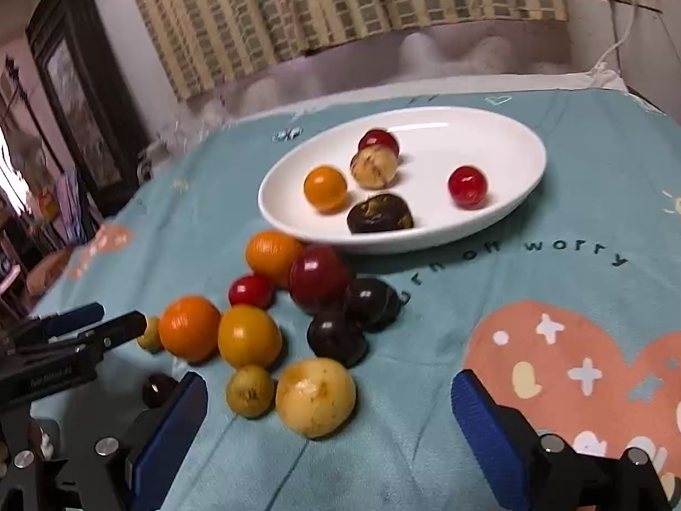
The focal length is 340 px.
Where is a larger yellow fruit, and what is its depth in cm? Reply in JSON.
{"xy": [315, 396], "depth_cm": 13.9}
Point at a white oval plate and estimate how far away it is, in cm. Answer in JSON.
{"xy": [513, 144], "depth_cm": 26.0}
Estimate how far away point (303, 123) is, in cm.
53.4
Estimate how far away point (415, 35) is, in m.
0.83
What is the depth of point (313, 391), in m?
0.14
